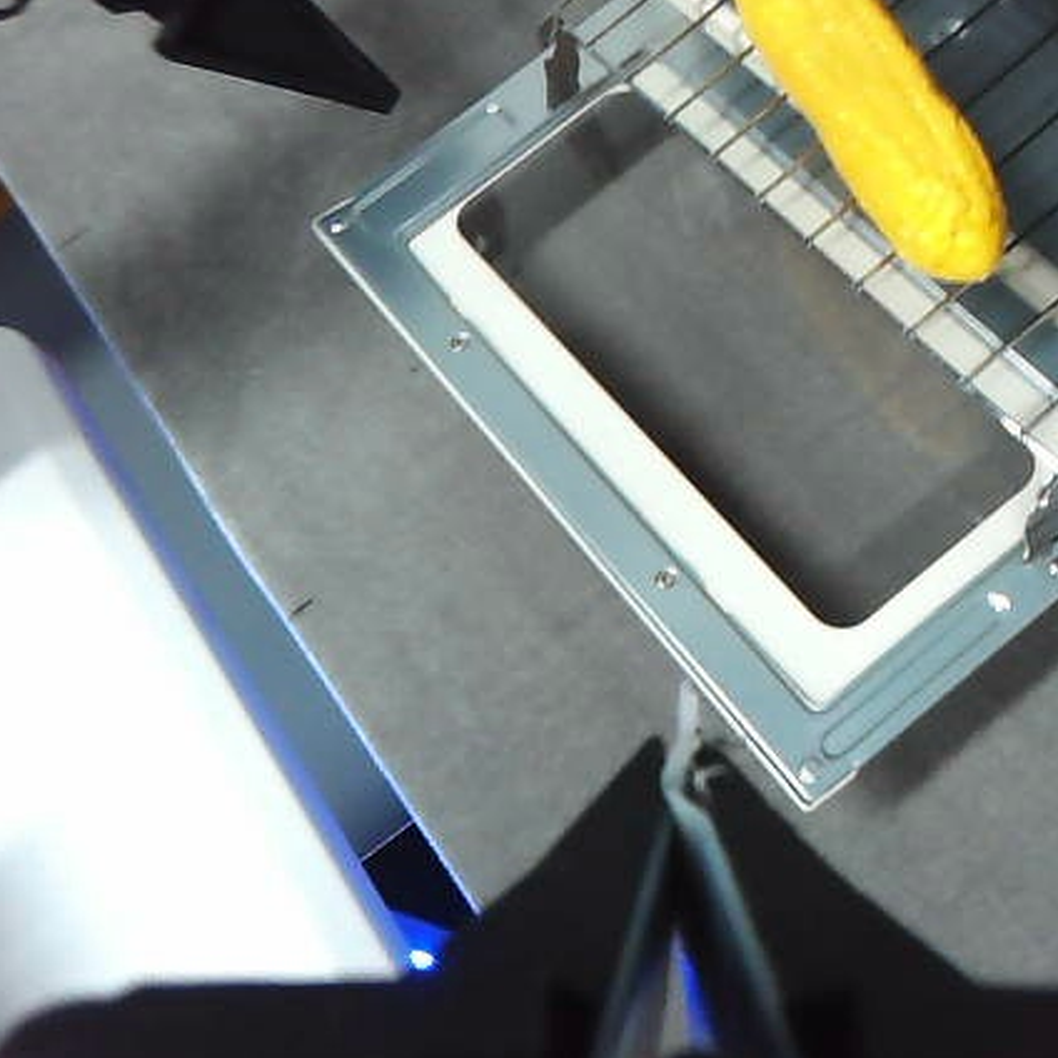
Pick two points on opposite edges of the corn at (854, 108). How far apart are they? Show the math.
Real span ≈ 3.6 cm
Edge pixels: (816, 134), (923, 61)
Apparent span = √((923 - 816)² + (134 - 61)²) = 130 px
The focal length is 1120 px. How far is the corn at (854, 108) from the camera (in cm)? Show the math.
Depth = focal length × real span / apparent span = 1120 × 3.6 / 130 = 31.0 cm
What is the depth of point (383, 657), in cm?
41.1
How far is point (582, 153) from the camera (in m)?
0.474
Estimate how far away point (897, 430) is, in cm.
40.8
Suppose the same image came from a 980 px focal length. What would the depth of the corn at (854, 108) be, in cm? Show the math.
Depth = focal length × real span / apparent span = 980 × 3.6 / 130 = 27.1 cm
